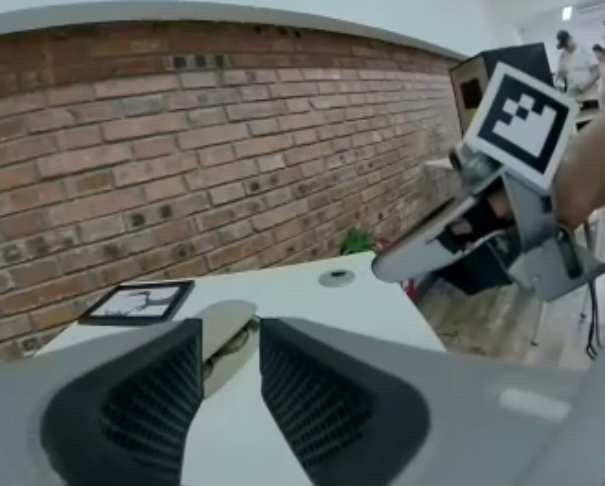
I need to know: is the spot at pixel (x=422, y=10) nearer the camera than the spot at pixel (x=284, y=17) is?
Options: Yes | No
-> No
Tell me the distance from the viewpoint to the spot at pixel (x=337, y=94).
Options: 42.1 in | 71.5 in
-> 42.1 in
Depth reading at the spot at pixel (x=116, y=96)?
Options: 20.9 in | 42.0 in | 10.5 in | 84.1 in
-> 20.9 in
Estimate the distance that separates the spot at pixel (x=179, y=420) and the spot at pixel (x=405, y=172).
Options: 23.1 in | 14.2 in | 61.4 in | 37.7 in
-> 61.4 in
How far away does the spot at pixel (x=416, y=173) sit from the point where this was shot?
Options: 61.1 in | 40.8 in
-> 61.1 in
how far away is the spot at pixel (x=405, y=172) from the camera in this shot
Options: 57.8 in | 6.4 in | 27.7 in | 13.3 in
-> 57.8 in
